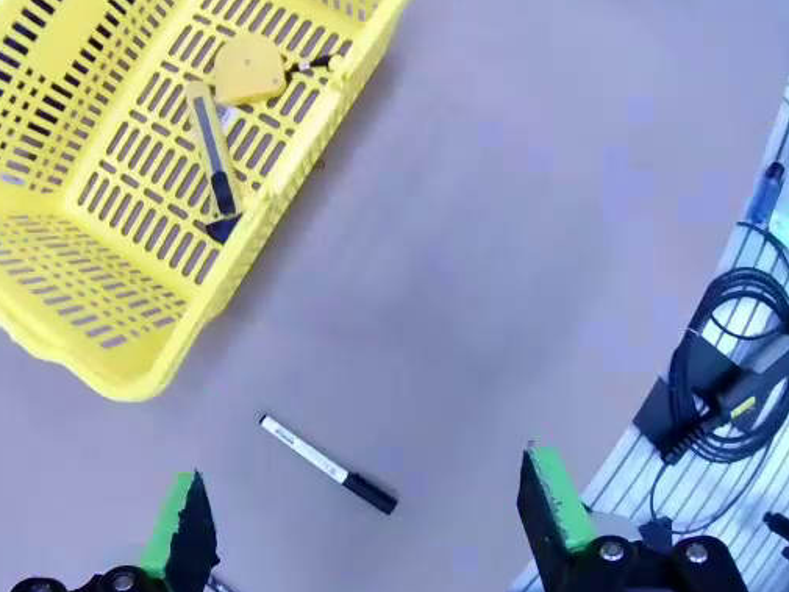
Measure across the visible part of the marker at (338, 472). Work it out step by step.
Real span ≈ 13.4 cm
Opposite edges: (261, 422), (393, 508)
Apparent span = √((393 - 261)² + (508 - 422)²) = 158 px
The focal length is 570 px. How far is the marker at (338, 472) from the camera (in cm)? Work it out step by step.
Depth = focal length · real span / apparent span = 570 · 13.4 / 158 = 48.3 cm
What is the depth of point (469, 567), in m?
0.461
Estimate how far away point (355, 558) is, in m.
0.471
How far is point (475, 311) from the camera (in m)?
0.455
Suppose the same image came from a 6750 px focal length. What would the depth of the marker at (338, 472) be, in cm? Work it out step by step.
Depth = focal length · real span / apparent span = 6750 · 13.4 / 158 = 572.5 cm
